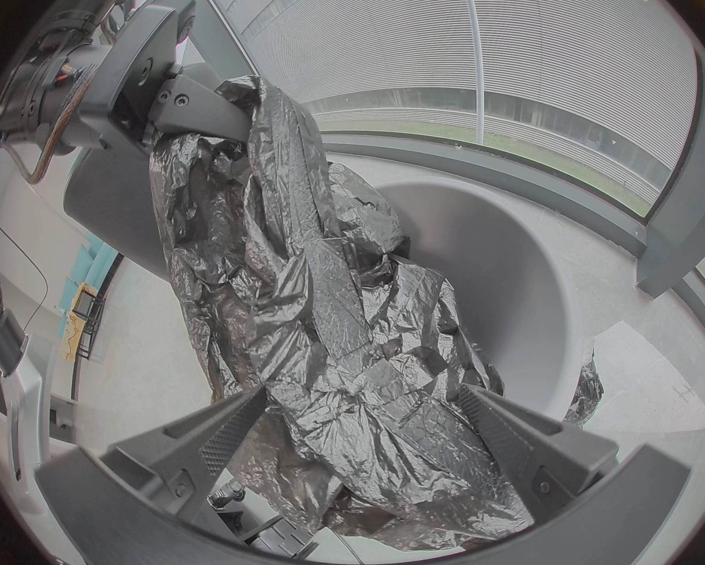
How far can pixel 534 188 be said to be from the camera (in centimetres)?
33.9

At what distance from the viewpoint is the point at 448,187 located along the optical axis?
0.15 m

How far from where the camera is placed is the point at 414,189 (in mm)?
164

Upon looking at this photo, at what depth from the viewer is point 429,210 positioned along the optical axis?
0.17 metres

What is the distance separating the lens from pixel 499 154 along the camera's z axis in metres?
0.40

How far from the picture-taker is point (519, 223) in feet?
0.38

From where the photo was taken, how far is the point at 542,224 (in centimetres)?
33.1

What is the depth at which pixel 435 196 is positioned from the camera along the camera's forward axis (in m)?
0.16

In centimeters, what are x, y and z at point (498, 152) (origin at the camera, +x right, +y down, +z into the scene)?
(36.9, -33.4, 40.1)

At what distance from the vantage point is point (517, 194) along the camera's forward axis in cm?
38.2

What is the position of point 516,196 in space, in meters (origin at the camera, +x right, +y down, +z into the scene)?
(0.387, -0.206, 0.384)
